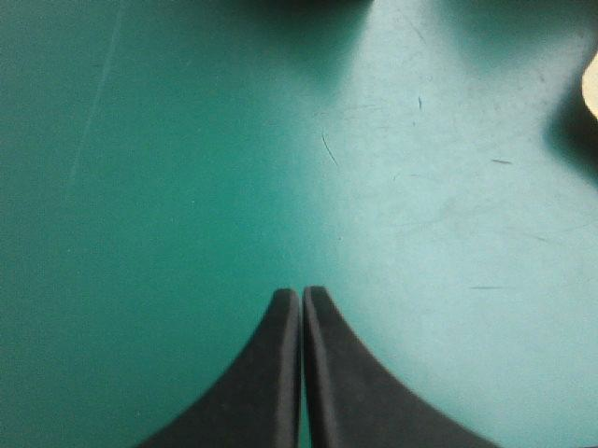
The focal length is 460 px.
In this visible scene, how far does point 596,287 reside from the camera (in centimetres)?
19.8

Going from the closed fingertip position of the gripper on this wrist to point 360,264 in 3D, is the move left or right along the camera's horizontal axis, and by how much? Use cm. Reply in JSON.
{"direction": "right", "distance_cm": 2.9}

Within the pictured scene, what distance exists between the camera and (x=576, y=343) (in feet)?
0.63

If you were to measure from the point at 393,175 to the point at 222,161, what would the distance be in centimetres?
8.9

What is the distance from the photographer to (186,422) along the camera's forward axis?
0.212 feet

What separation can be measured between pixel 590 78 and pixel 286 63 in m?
0.15

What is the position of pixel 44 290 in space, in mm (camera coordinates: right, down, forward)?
(-126, 45, 234)

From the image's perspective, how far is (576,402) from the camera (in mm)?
186

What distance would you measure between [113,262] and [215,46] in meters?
0.13

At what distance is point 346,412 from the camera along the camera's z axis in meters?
0.07

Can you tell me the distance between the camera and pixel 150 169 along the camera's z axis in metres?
0.25

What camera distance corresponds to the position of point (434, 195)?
0.22 metres

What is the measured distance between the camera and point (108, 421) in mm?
209

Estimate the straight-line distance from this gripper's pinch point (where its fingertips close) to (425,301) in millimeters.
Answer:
104

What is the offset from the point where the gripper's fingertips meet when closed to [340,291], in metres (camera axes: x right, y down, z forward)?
(0.019, 0.010, 0.093)

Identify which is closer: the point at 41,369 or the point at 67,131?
the point at 41,369

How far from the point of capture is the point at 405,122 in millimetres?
236

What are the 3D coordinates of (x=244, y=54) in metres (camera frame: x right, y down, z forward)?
(-0.029, -0.084, 0.264)

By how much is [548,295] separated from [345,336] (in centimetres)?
14.8

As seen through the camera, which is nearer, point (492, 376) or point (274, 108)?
point (492, 376)

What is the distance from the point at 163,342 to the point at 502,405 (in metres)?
0.15

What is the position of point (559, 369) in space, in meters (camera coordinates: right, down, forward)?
(0.107, 0.069, 0.190)

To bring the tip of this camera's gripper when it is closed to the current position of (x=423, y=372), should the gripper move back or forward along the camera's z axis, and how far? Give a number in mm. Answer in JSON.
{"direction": "forward", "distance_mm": 77}
